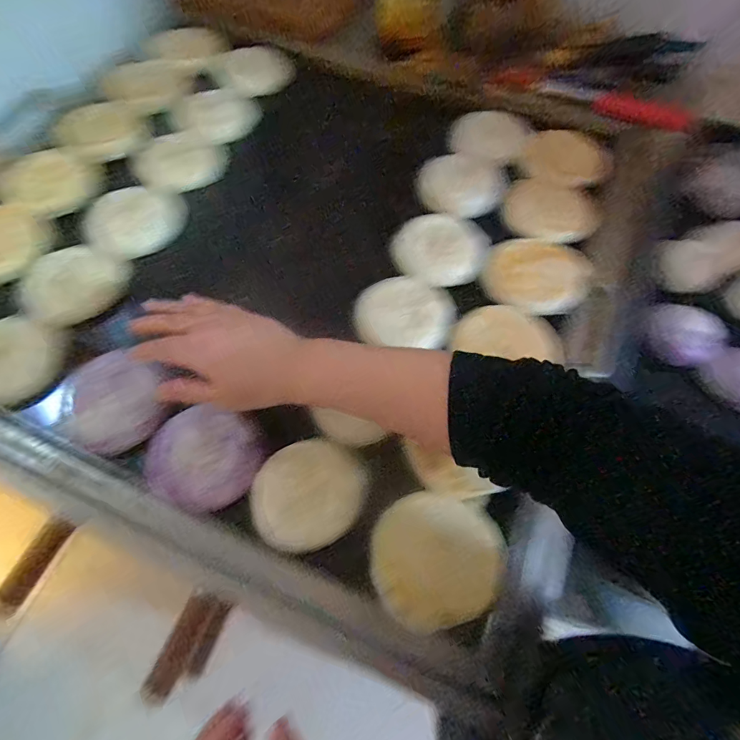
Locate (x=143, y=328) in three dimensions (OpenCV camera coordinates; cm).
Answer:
(-19.3, -3.6, 35.5)

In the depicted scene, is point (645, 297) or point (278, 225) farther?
point (278, 225)

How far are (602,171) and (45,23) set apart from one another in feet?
2.986

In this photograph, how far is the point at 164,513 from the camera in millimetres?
384

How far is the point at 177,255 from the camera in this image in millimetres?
553

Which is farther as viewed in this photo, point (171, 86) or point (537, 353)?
point (171, 86)

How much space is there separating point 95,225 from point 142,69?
30.7 centimetres

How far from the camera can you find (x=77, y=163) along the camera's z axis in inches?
22.25

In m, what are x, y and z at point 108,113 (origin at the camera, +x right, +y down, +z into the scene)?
(-0.382, -0.374, 0.610)

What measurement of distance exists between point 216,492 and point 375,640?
0.620 feet

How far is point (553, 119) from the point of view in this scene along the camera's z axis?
2.101 feet

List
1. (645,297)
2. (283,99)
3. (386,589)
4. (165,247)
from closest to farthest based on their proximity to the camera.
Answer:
(386,589) < (645,297) < (165,247) < (283,99)

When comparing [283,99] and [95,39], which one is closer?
[283,99]

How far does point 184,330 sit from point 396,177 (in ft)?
1.253

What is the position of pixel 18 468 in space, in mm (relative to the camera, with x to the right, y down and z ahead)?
(-342, 96, 406)

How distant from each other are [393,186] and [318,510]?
43.8 centimetres

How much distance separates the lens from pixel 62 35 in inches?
27.59

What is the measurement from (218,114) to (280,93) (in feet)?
0.327

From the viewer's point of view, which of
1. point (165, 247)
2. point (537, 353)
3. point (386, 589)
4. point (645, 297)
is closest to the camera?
point (386, 589)

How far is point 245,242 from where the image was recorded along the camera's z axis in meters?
0.575

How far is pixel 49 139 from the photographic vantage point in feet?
1.905

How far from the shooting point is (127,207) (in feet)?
1.807

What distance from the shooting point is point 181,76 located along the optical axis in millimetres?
638
